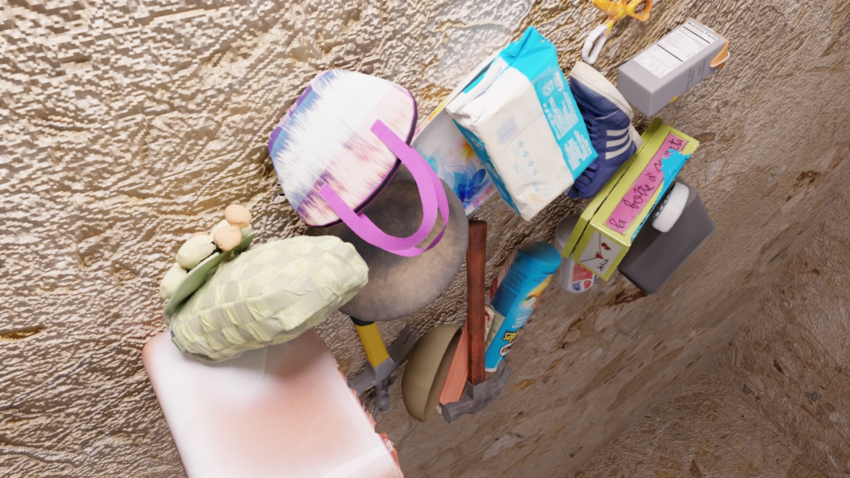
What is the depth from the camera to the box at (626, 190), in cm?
89.0
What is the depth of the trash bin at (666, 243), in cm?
113.7
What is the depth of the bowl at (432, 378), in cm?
91.7
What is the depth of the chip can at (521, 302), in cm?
95.7
